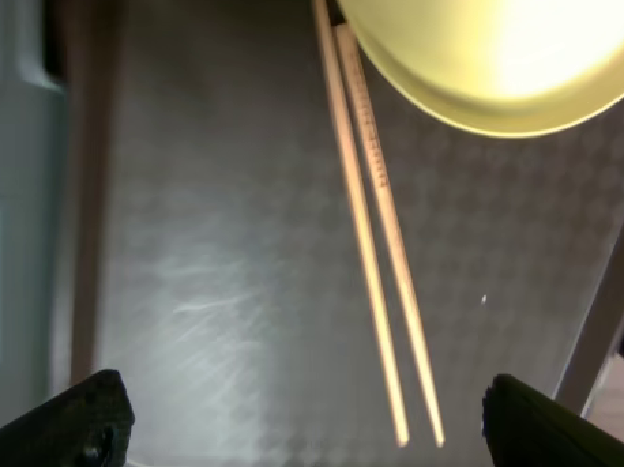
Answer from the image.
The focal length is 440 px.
[INFO] horizontal and vertical TCP correction for the yellow plate at (511,63): 9.6 cm right and 5.5 cm up
